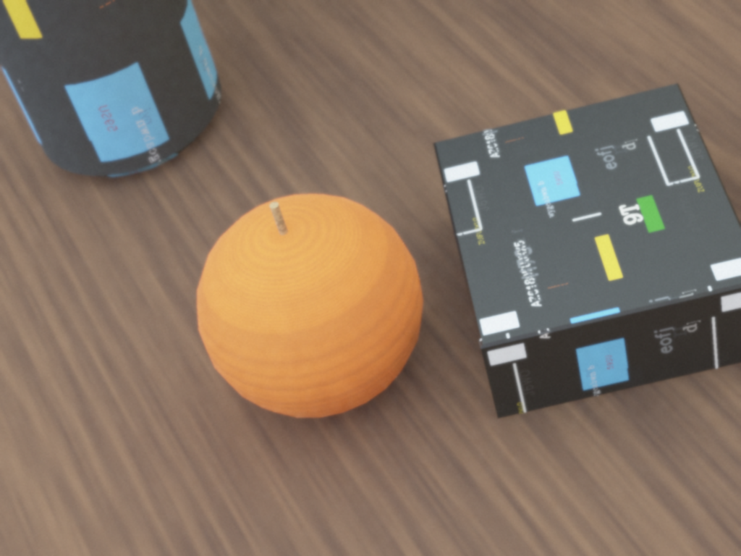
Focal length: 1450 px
Input: From where this photo was taken, how far away is the box at (595, 250), in inches? Roughly is fine.
Output: 16
Input: distance from camera to pixel (79, 118), in inches? Roughly is fine.
Output: 19
Input: Which is closest to the camera between pixel (702, 298) and pixel (430, 174)?
Output: pixel (702, 298)
Input: What distance is pixel (581, 170) from the camera at, in inches? Roughly is fine.
Output: 17
Input: Range to pixel (711, 368), in inches? Roughly is fine.
Output: 16
Input: Tell me the distance from the viewpoint to pixel (427, 278). Report lengths in inches. Roughly is fine.
Output: 18
Input: How far is pixel (479, 214) from me, looking through this camera, in inches? Roughly is fine.
Output: 16
